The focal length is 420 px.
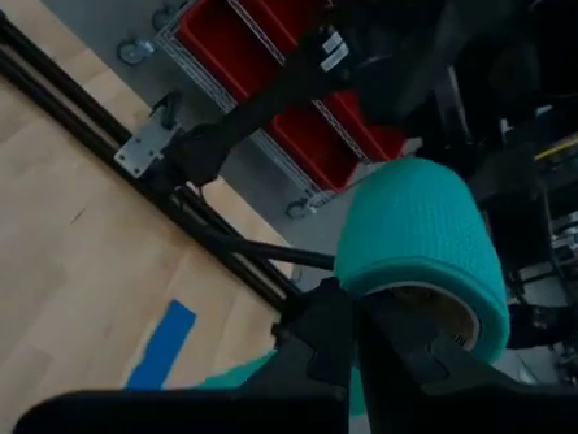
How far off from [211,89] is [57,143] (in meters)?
1.47

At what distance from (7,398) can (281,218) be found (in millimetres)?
2004

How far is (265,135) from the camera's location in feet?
7.22

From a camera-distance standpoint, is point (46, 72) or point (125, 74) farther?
point (125, 74)

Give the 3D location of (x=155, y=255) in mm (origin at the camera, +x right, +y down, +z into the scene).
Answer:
(-217, 63, 697)

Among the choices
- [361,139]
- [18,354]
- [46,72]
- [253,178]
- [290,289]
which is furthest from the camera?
[253,178]

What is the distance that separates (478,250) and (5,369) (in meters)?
0.54

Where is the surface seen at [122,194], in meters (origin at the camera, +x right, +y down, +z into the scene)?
(-0.271, -0.037, 0.703)

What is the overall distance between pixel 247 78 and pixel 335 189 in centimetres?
76.1

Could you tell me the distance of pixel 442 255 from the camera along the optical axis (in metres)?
0.10

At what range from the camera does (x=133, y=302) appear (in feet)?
2.07

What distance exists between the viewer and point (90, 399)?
3.5 cm

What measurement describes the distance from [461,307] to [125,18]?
94.91 inches

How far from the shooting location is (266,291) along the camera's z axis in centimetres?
85.5

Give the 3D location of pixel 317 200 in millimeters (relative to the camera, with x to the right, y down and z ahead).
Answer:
(172, -96, 2489)

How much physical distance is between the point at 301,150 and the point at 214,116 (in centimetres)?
48.9

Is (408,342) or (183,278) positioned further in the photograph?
(183,278)

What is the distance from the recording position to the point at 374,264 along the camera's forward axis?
9.8cm

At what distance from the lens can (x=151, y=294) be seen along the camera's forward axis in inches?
26.02

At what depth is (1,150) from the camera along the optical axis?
1.910ft

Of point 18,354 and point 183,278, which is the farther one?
point 183,278

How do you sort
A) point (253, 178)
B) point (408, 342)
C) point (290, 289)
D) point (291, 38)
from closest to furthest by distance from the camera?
point (408, 342) < point (290, 289) < point (291, 38) < point (253, 178)

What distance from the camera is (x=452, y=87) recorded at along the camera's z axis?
18.1 centimetres
